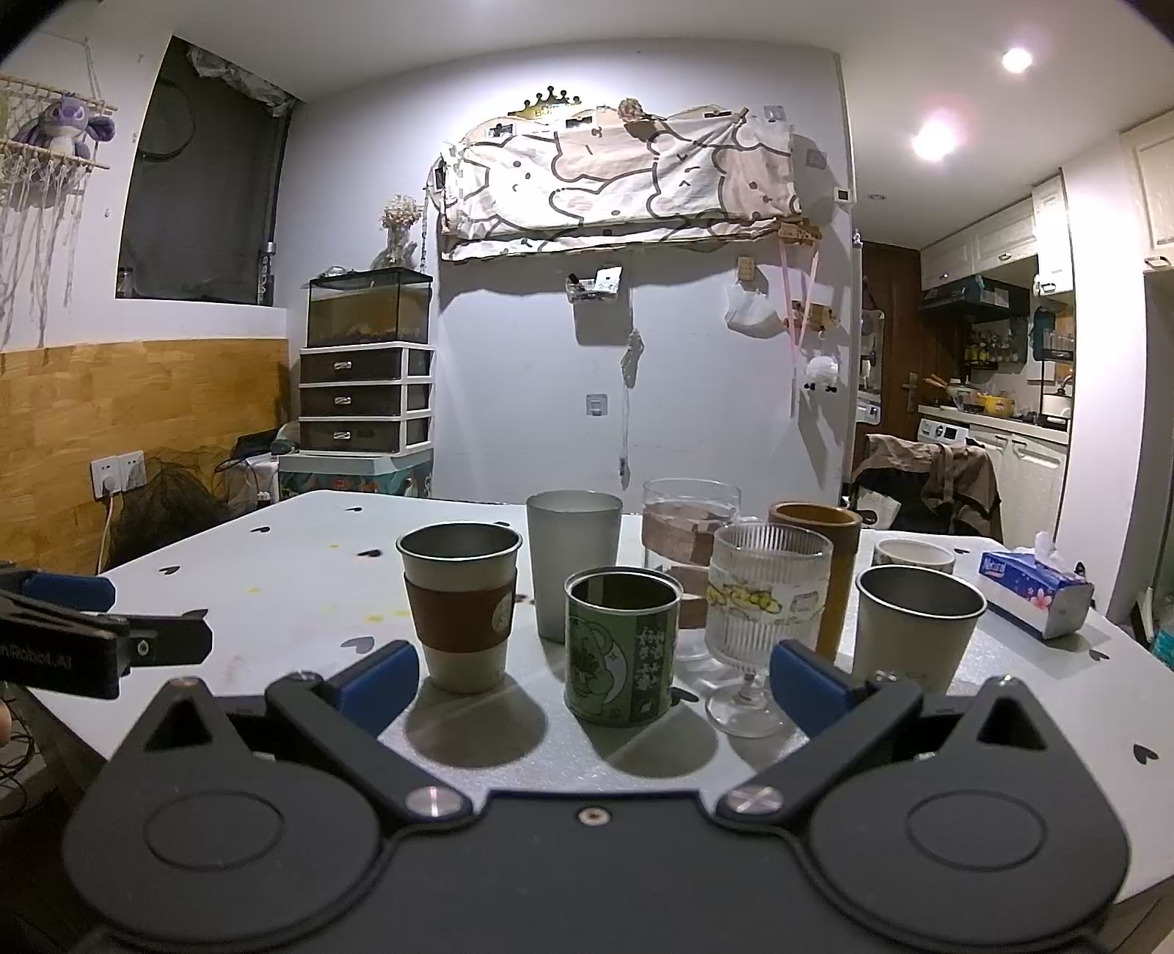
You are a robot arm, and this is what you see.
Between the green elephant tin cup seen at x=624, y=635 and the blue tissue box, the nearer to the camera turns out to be the green elephant tin cup.
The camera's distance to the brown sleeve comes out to 12.5 inches.
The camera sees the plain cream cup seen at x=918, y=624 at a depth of 9.4 inches.
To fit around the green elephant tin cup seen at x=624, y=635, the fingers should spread 2.6 inches.
